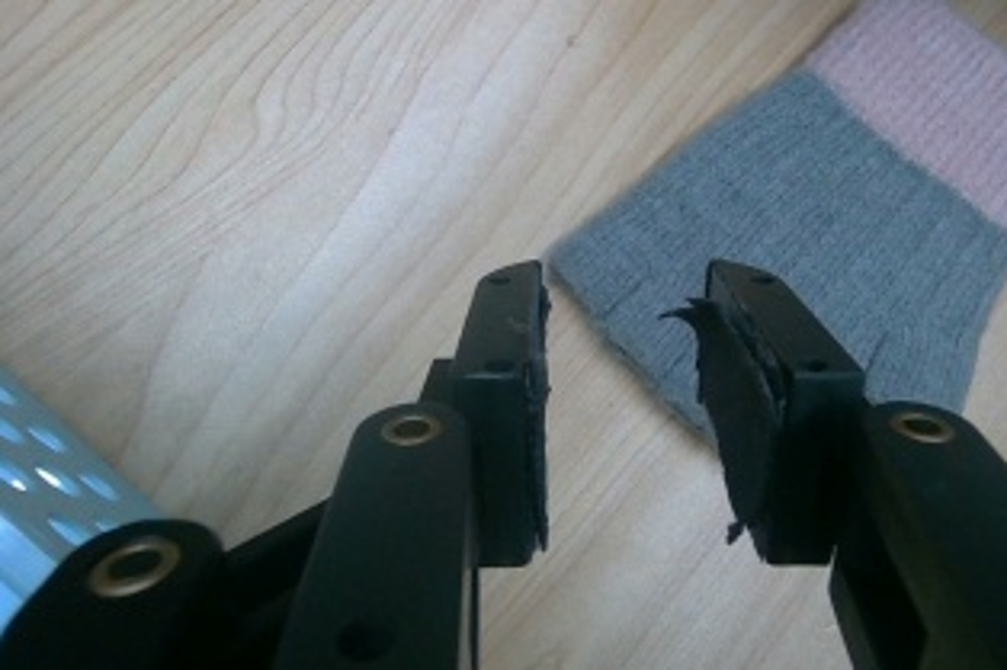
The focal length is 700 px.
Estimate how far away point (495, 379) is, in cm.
8.1
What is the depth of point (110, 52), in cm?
19.1
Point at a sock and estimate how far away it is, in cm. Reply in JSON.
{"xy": [873, 181], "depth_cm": 20.7}
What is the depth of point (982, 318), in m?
0.20
